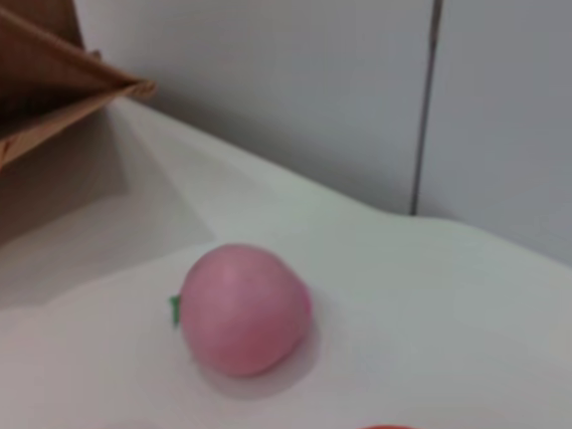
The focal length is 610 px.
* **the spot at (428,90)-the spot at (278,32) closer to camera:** spot at (428,90)
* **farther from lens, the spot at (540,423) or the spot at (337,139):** spot at (337,139)
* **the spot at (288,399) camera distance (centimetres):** 29.5
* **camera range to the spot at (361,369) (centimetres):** 30.8
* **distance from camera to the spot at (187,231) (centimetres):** 40.2
